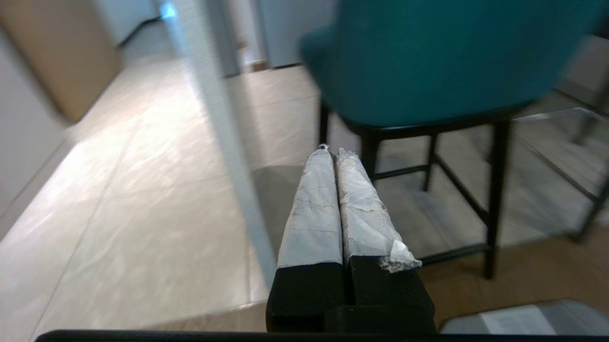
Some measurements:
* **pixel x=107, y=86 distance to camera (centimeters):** 238
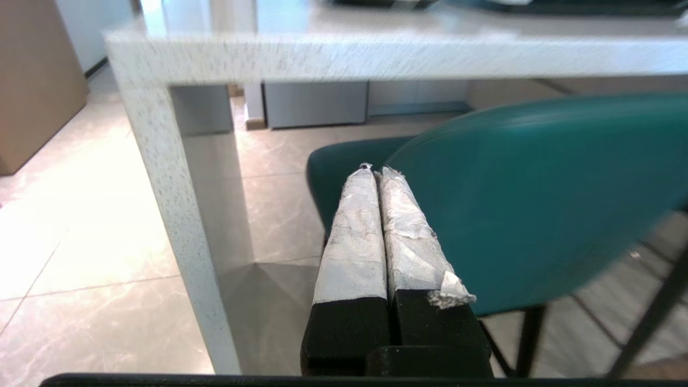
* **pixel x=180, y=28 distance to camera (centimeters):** 30
